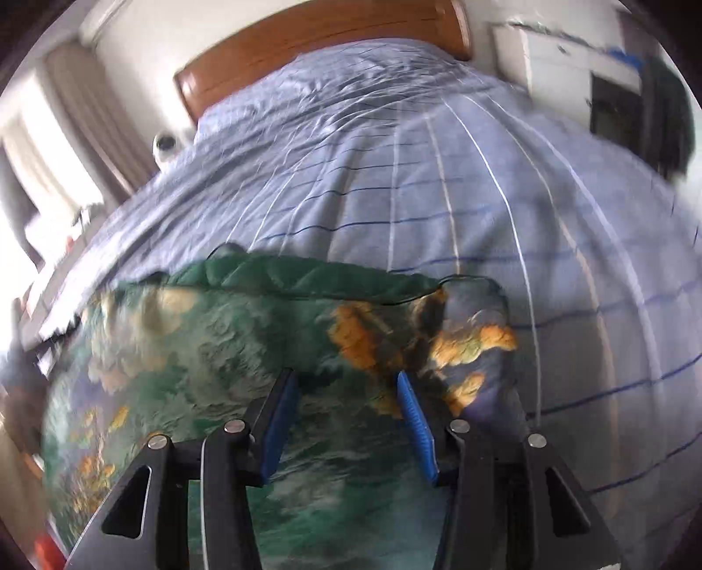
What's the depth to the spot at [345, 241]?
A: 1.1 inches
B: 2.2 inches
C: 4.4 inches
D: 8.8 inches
D: 8.8 inches
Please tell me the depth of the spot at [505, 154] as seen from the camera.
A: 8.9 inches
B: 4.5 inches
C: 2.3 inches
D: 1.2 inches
A: 8.9 inches
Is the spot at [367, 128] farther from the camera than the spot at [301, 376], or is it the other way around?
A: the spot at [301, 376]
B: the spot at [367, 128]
B: the spot at [367, 128]
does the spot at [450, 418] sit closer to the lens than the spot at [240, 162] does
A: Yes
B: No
A: Yes
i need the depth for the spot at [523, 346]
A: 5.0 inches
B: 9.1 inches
A: 5.0 inches
